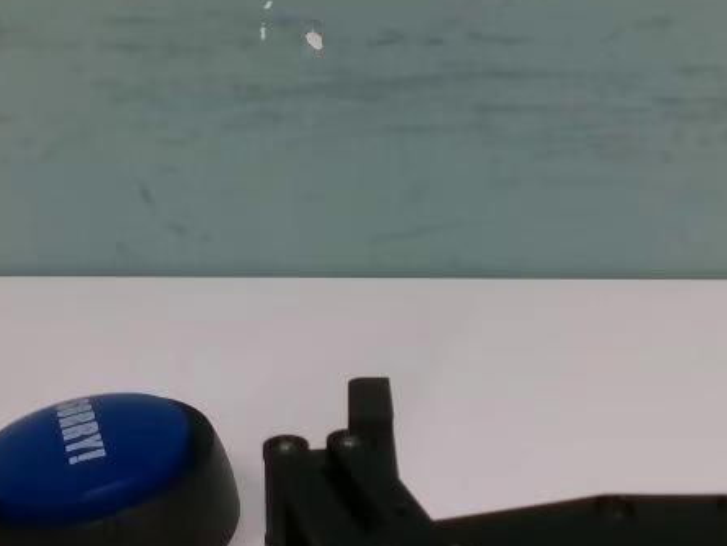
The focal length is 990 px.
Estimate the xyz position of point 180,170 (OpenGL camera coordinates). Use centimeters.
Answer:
(-9.7, 5.4, -52.2)

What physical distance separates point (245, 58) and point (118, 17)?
70 mm

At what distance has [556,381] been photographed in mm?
389

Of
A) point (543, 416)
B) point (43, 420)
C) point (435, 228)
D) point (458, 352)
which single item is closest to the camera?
point (43, 420)

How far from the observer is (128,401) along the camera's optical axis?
0.32 meters

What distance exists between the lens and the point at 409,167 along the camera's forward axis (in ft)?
1.61

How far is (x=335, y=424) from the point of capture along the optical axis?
372 millimetres

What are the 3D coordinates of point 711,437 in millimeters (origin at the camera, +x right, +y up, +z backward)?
(118, -56, -342)

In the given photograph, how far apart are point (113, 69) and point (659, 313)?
29.6cm

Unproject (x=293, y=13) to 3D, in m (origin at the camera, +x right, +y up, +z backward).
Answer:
(-0.034, 0.125, -0.476)

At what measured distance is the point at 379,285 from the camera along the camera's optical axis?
502 mm

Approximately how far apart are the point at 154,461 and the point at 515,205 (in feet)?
0.84

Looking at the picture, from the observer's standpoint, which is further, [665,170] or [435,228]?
[435,228]

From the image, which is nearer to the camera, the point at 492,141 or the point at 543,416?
the point at 543,416

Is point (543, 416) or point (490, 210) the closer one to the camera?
point (543, 416)

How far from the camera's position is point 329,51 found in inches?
18.82

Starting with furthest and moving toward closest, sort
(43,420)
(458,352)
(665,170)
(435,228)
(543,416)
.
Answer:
(435,228) > (665,170) > (458,352) > (543,416) > (43,420)

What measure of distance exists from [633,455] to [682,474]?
1.8cm

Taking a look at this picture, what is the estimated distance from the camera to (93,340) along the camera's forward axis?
18.44 inches

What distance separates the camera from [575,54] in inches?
17.76

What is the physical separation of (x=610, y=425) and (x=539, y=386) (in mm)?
38

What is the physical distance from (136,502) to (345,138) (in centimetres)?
26.0

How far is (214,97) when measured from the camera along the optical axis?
1.645ft
